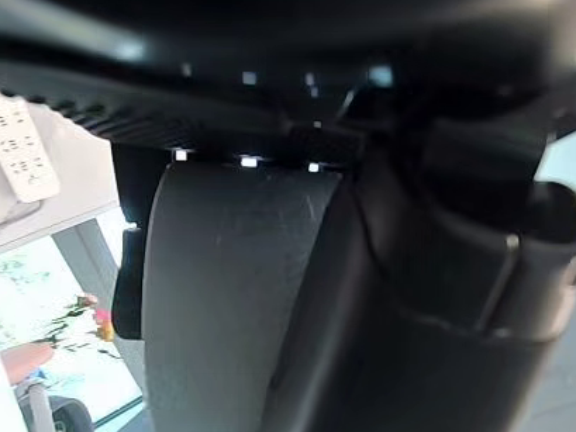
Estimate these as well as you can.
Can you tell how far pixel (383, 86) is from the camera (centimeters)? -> 5.2 cm
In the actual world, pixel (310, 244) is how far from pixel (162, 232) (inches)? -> 1.1 in
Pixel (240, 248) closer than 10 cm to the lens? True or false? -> True
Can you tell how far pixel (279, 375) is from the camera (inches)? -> 2.7 in
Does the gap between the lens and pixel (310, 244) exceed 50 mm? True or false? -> True
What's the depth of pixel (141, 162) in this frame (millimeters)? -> 110 mm
